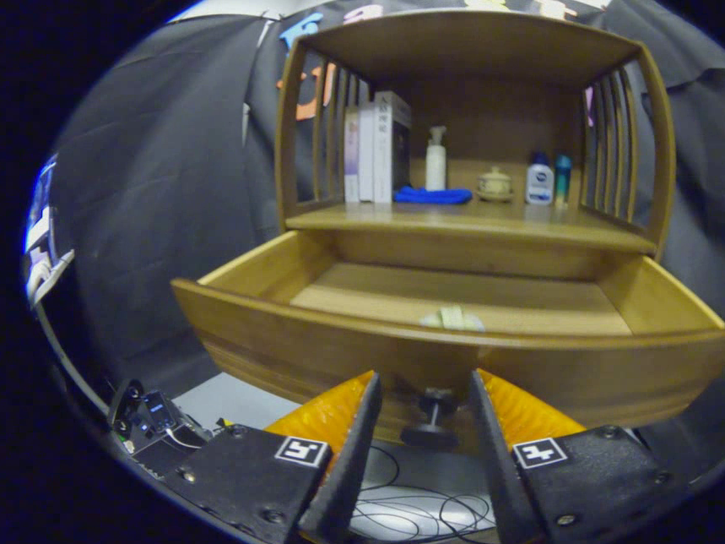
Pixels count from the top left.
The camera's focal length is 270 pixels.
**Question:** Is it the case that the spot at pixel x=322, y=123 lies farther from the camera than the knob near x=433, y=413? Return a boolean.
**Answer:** True

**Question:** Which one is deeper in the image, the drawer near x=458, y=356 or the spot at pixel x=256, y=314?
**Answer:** spot at pixel x=256, y=314

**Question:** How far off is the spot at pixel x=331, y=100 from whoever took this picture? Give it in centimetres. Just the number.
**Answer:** 43.8

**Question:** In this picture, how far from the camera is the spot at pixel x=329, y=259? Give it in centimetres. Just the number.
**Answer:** 50.4

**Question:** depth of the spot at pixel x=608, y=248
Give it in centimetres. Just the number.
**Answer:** 22.5

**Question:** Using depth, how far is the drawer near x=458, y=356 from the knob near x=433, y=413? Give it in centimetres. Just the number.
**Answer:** 4.3

